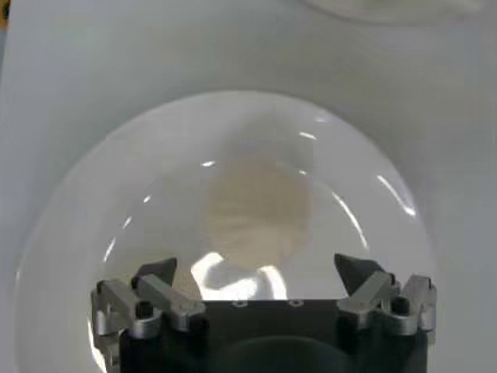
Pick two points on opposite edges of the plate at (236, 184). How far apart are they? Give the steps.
True size ≈ 27.9 cm
Edges: (16, 283), (387, 160)
Apparent size = sqrt((387 - 16)^2 + (283 - 160)^2) = 391 px
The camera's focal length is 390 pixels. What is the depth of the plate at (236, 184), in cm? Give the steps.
Depth = focal length * true size / apparent size = 390 * 27.9 / 391 = 27.8 cm
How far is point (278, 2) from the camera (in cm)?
31.4
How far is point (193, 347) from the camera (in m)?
0.140
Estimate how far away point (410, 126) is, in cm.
33.7
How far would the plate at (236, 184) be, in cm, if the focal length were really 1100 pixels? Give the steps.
Depth = focal length * true size / apparent size = 1100 * 27.9 / 391 = 78.5 cm
